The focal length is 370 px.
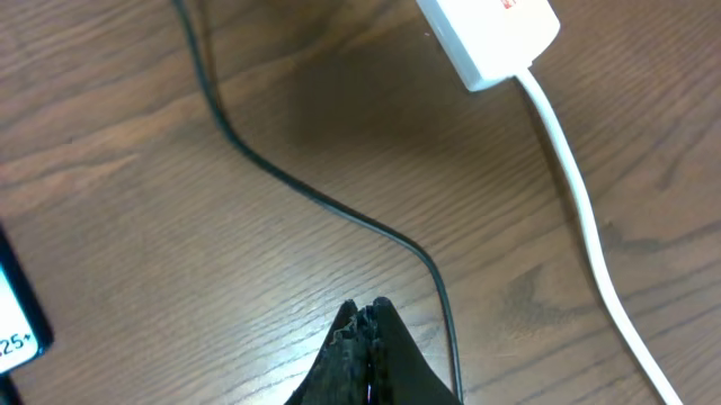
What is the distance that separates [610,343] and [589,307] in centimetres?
2.7

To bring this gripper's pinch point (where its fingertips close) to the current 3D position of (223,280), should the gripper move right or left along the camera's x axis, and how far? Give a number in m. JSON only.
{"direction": "left", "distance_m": 0.080}

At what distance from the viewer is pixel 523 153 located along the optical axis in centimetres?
23.3

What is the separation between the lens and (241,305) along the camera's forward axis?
220 mm

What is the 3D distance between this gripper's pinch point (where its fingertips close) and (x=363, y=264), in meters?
0.13

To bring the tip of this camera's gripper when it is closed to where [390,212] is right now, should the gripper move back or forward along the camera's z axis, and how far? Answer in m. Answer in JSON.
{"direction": "forward", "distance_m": 0.132}

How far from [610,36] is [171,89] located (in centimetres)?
28.6

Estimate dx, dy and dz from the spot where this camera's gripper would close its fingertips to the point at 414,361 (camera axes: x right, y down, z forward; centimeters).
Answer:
(1.0, -0.7, -3.1)

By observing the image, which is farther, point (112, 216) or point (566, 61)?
point (566, 61)

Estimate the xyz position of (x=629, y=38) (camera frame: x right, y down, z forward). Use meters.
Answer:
(0.183, -0.109, 0.243)

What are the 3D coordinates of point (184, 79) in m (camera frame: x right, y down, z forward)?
(-0.105, -0.074, 0.222)

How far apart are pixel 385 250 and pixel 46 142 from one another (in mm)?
213

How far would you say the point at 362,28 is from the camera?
230 mm

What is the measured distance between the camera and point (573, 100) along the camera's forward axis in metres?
0.24

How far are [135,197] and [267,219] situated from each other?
3.13 inches

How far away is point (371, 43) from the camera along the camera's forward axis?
0.756 ft

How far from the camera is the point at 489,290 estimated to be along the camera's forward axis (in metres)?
0.23

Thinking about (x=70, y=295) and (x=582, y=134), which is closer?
(x=70, y=295)

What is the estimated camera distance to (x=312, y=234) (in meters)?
0.22

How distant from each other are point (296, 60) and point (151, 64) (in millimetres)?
88

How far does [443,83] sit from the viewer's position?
0.23 m

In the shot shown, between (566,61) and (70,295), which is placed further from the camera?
(566,61)

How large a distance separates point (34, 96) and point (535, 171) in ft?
1.02

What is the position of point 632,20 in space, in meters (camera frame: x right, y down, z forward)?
(0.186, -0.121, 0.244)

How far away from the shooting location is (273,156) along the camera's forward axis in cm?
22.4
